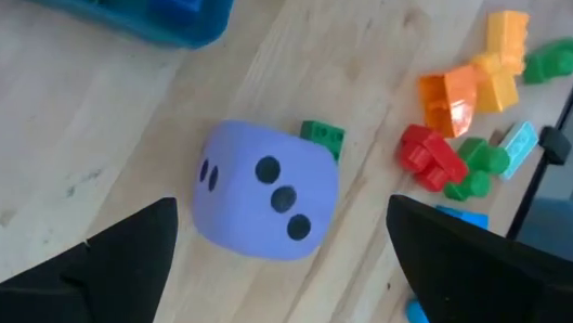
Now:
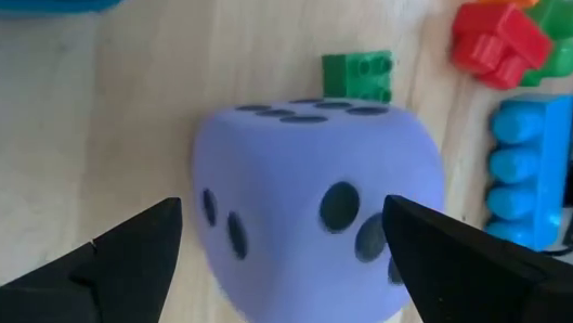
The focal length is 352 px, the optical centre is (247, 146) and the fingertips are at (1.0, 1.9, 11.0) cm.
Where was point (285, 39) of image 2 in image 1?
[282, 101]
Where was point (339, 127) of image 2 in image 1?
[284, 137]
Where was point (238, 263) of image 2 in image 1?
[208, 194]
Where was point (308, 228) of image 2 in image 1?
[247, 173]
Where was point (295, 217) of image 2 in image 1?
[243, 166]
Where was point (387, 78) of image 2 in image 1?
[339, 145]
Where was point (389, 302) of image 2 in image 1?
[285, 248]
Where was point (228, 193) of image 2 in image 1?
[216, 156]
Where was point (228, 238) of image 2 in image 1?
[207, 183]
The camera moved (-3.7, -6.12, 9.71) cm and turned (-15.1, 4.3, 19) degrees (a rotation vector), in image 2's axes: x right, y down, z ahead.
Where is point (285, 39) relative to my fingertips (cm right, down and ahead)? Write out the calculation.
Match in image 1: (282, 101)
Lens distortion: small
With the camera's turn undone = (282, 101) rotated by (15.1, -4.3, -19) degrees = (224, -2)
Shift in x = 224 − 285 = -61 px
Pixels from centre = 224 − 247 = -23 px
Depth = (focal length × move right − pixels from centre × move ahead) / shift = (352 × (-3.7) − (-23) × 9.71) / (-61) = (-1302.4 − (-223.33)) / (-61) = -1079.07 / (-61) = 17.7 cm
Right of the camera = (x − centre x) × depth / focal length = (285 − 247) × 17.7 / 352 = 1.9 cm
Down from the camera = (y − centre y) × depth / focal length = (39 − 146) × 17.7 / 352 = -5.4 cm
Offset = (right, down, depth) − fingertips = (1.9, -5.4, 17.7) − (1.0, 1.9, 11.0) = (0.9, -7.3, 6.7) cm
Is that point where the fingertips would close? no
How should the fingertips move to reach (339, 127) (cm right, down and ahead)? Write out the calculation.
Match in image 1: (284, 137)
Lens distortion: small
With the camera's turn undone = (284, 137) rotated by (15.1, -4.3, -19) degrees = (238, 35)
Shift in x = 238 − 339 = -101 px
Pixels from centre = 238 − 247 = -9 px
Depth = (focal length × move right − pixels from centre × move ahead) / shift = (352 × (-3.7) − (-9) × 9.71) / (-101) = (-1302.4 − (-87.39)) / (-101) = -1215.01 / (-101) = 12.0 cm
Right of the camera = (x − centre x) × depth / focal length = (339 − 247) × 12.0 / 352 = 3.1 cm
Down from the camera = (y − centre y) × depth / focal length = (127 − 146) × 12.0 / 352 = -0.6 cm
Offset = (right, down, depth) − fingertips = (3.1, -0.6, 12.0) − (1.0, 1.9, 11.0) = (2.1, -2.5, 1.0) cm
Is that point where the fingertips would close? no
